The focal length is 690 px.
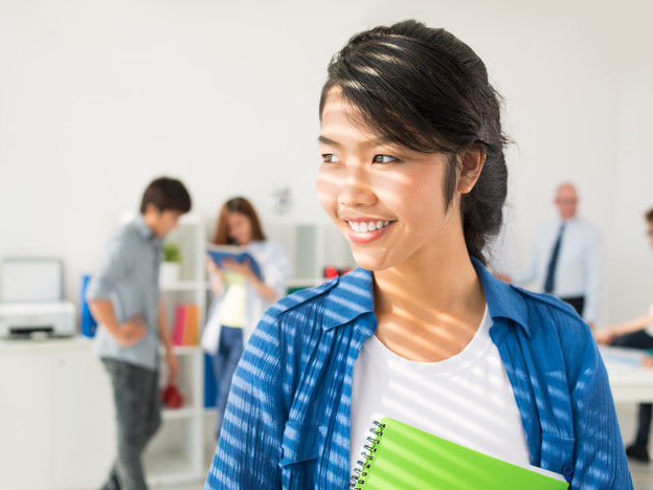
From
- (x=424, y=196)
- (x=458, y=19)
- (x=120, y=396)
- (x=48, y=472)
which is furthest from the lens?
(x=458, y=19)

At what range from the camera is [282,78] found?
4.88 metres

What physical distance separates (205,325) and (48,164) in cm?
140

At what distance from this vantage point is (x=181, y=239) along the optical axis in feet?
14.7

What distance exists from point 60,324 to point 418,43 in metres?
3.58

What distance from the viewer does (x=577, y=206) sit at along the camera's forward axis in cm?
557

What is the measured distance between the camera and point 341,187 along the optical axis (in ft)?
2.90

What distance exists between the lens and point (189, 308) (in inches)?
168

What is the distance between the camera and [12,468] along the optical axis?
383cm

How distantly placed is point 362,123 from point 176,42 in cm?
405

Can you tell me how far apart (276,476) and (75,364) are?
335 cm

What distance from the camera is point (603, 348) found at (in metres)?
4.22

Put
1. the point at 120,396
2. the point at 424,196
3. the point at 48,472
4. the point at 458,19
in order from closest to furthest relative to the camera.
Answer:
the point at 424,196 < the point at 120,396 < the point at 48,472 < the point at 458,19

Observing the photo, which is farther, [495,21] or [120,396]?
[495,21]

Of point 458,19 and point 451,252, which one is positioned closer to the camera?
point 451,252

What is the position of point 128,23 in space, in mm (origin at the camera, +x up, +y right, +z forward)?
(1427, -1278, 4465)

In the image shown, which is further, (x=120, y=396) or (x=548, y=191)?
(x=548, y=191)

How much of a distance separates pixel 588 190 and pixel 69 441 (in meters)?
4.51

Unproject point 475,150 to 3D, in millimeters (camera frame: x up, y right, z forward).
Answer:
(131, 206, 949)

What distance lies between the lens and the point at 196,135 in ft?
15.3

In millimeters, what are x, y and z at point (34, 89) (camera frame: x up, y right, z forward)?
(954, -1796, 4263)

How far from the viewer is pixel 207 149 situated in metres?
4.69

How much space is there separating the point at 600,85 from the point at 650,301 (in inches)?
76.2
